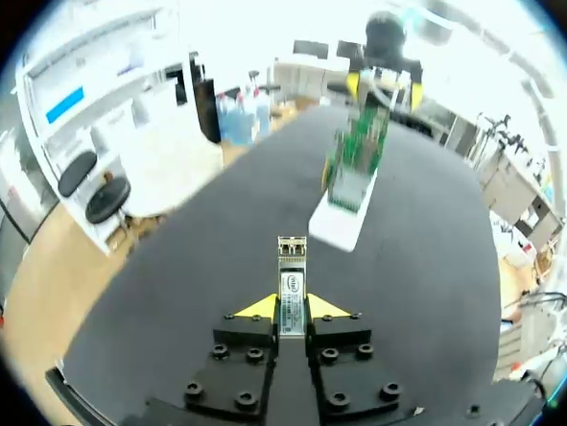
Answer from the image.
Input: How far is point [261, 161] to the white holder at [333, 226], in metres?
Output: Just about 0.224 m.
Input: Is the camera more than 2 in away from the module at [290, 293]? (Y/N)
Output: Y.
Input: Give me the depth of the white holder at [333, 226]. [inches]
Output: About 12.5 in from the camera.
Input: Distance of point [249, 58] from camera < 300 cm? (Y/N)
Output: Y.
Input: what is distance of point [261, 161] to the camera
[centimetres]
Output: It's 44.0 cm away.
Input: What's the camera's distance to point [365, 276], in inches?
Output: About 10.4 in.
